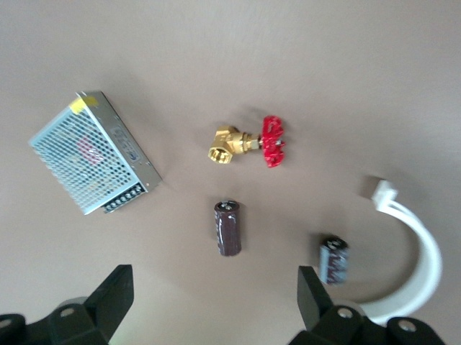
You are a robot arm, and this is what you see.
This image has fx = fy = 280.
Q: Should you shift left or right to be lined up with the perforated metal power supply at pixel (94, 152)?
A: left
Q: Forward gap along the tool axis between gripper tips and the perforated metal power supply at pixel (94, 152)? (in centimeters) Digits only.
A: 16
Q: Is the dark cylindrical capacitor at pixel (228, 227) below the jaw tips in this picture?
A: no
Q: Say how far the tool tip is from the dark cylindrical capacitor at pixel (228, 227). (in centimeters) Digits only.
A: 16
